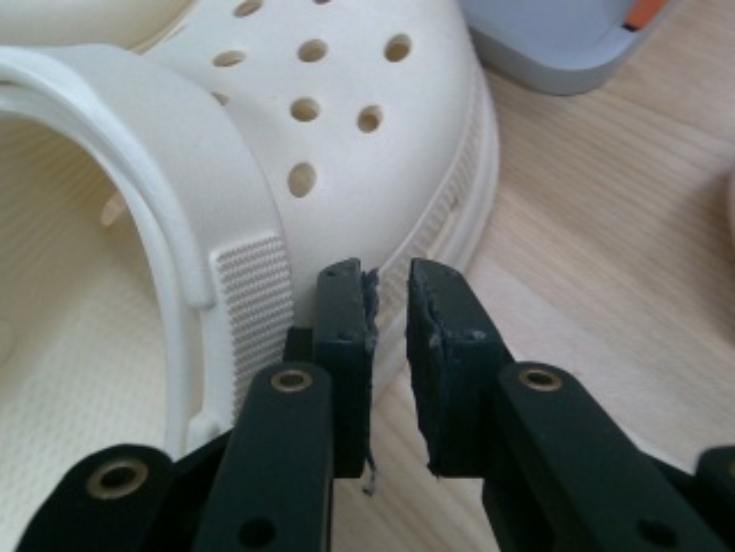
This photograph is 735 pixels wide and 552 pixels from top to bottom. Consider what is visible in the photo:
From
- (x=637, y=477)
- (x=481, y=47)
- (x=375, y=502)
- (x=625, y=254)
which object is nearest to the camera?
(x=637, y=477)

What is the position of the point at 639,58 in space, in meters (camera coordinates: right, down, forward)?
(0.104, -0.083, 0.194)

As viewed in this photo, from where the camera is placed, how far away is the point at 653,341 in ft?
0.509

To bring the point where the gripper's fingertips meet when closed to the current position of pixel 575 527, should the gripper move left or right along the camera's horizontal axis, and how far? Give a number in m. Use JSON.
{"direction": "right", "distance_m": 0.017}

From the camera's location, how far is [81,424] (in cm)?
15.7

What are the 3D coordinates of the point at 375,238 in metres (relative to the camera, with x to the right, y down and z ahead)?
(0.002, -0.008, 0.108)

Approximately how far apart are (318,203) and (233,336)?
3.3 centimetres

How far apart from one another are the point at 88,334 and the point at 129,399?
0.026 metres

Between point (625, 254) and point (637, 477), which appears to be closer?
point (637, 477)

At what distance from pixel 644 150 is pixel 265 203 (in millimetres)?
152

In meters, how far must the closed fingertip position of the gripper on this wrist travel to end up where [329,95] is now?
0.053

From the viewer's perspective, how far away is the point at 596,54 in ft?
0.596

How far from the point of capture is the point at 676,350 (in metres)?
0.153

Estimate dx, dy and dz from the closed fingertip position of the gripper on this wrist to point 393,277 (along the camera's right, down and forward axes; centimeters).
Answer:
(0.2, -0.8, 0.8)

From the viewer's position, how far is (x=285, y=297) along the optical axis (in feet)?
0.292

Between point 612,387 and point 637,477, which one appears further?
point 612,387

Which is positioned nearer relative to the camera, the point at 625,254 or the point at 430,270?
the point at 430,270

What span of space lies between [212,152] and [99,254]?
9.7 centimetres

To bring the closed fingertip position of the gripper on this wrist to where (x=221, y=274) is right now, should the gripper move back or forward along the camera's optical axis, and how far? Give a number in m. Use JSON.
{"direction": "back", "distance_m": 0.018}

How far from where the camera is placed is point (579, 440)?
0.199 feet

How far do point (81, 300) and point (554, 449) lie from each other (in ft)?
0.518

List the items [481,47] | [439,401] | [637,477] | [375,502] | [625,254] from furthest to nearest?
[481,47] > [625,254] > [375,502] > [439,401] > [637,477]

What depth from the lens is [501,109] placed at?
0.192 metres

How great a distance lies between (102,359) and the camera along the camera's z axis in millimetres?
163

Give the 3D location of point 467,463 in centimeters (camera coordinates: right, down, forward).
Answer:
(1.6, 3.0, 7.9)

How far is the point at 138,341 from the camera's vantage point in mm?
166

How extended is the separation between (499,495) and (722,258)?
134 mm
